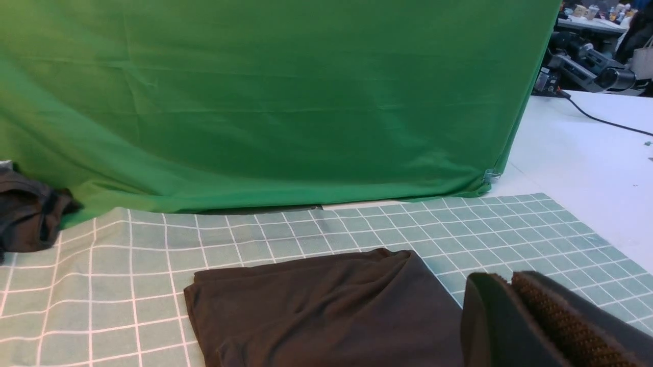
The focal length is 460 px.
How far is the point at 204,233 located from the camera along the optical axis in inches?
27.57

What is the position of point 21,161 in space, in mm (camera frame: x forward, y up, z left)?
(651, 39, 431)

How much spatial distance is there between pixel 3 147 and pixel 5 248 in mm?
143

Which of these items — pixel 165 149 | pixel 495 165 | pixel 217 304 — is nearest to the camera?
pixel 217 304

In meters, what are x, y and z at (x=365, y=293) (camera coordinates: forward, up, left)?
(0.609, -0.139, -0.049)

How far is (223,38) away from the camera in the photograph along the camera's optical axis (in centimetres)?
65.0

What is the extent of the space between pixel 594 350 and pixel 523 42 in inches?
34.16

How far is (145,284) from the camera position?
1.942 feet

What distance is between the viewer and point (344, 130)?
80.4 centimetres

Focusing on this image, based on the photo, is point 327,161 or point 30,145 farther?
point 327,161

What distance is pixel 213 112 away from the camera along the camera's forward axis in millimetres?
706

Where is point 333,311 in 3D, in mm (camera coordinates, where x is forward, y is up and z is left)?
(572, -152, -7)

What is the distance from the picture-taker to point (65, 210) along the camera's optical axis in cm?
66.4

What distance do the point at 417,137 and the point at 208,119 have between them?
0.39m

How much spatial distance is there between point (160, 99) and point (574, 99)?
1762 millimetres

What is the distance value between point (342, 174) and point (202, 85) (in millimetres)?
302

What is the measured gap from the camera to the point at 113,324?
533mm

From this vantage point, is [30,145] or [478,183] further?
[478,183]

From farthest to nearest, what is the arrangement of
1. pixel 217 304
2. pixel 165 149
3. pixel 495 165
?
1. pixel 495 165
2. pixel 165 149
3. pixel 217 304

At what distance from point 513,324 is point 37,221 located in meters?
0.68

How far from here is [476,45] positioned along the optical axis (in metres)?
0.81

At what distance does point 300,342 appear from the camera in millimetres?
521

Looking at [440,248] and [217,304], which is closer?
[217,304]
